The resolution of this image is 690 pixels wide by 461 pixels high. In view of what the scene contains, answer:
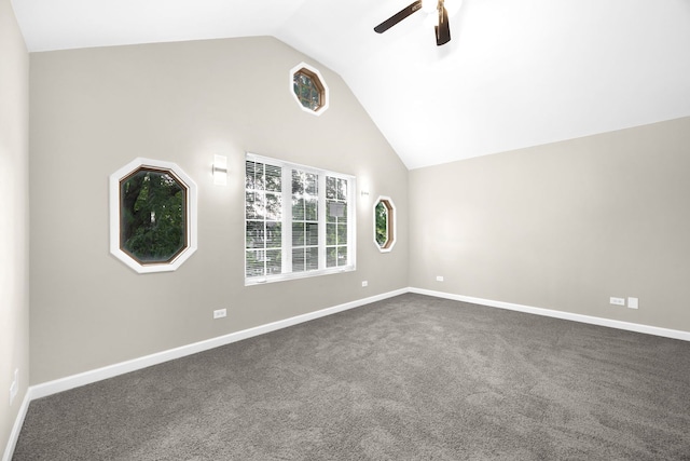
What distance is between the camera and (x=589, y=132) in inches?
158

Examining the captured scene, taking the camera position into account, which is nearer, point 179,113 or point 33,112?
point 33,112

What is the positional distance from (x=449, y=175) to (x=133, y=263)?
494cm

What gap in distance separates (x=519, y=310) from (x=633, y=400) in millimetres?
2501

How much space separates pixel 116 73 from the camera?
2648 mm

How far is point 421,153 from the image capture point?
5.55 m

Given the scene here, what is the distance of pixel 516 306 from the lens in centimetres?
468

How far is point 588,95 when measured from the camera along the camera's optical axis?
3.59m

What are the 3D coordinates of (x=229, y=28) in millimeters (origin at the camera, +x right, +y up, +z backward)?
(-1235, 2148, -3154)

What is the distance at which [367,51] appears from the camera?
13.1ft

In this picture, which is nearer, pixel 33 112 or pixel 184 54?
pixel 33 112

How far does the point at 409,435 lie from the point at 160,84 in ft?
11.9

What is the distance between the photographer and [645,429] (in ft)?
6.16

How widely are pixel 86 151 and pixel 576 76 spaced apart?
506cm

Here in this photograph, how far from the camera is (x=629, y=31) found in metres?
2.87

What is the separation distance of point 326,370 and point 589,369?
240cm

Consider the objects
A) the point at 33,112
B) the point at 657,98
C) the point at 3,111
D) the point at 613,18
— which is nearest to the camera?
the point at 3,111

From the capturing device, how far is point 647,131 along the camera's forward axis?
3.65m

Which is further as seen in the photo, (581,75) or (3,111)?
(581,75)

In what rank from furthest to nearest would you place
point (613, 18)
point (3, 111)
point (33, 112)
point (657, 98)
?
point (657, 98), point (613, 18), point (33, 112), point (3, 111)

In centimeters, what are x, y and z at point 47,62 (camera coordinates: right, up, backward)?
(-235, 133, -234)

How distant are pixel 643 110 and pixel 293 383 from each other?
16.2 feet

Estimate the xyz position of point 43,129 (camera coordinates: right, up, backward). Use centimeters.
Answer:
(-237, 80, -232)
